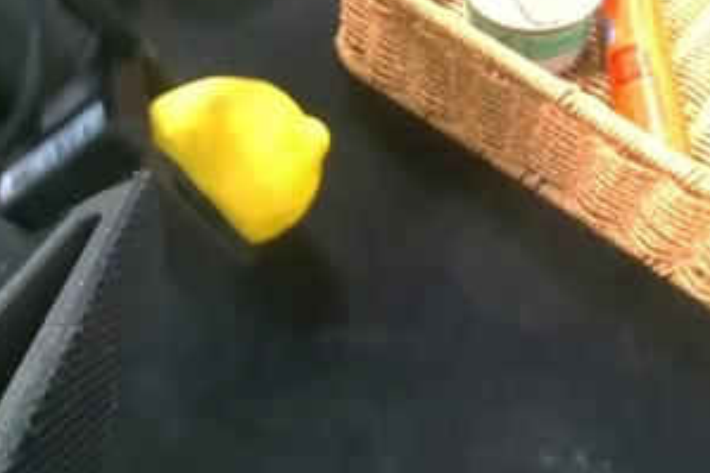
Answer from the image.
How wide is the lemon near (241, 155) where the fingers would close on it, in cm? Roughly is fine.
6

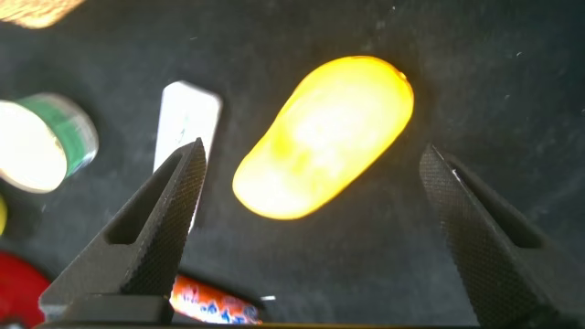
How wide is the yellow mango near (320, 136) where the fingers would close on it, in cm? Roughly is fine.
5

